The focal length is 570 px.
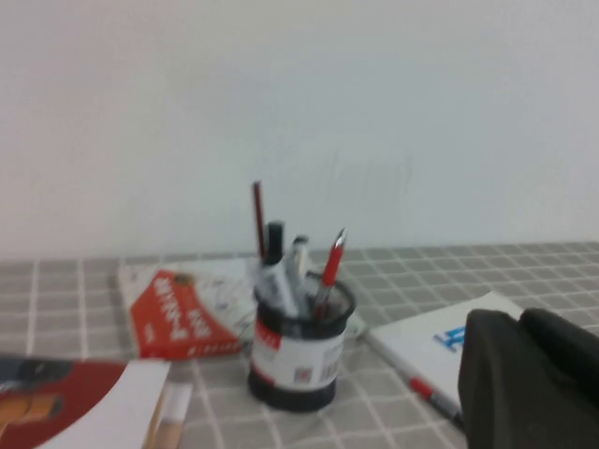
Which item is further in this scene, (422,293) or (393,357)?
(422,293)

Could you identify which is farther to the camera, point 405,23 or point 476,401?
point 405,23

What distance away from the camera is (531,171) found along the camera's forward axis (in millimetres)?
877

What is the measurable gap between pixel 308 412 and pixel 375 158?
15.80 inches

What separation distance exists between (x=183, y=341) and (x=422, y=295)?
0.317 m

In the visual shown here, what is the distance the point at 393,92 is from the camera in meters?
0.743

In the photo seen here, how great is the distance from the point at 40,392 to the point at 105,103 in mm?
324

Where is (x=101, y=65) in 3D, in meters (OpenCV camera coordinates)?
(-0.205, -0.179, 0.610)

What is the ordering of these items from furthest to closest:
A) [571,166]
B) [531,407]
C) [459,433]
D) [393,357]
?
[571,166]
[393,357]
[459,433]
[531,407]

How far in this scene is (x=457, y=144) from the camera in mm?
812

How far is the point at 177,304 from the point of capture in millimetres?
595

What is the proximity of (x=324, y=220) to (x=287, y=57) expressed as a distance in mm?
234

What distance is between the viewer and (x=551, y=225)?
94.1cm

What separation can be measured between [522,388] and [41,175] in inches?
25.75

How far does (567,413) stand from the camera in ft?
0.227

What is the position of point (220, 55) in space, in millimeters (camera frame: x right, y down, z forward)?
(-83, -201, 648)

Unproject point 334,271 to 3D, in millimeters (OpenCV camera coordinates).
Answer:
(37, 35, 508)

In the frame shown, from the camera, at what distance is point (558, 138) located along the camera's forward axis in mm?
864

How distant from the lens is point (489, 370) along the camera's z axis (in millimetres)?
91

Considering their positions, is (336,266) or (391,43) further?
(391,43)

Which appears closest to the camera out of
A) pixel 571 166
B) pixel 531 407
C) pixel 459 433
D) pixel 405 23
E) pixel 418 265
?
pixel 531 407

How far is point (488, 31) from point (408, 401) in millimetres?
491

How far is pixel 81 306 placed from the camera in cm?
59.8
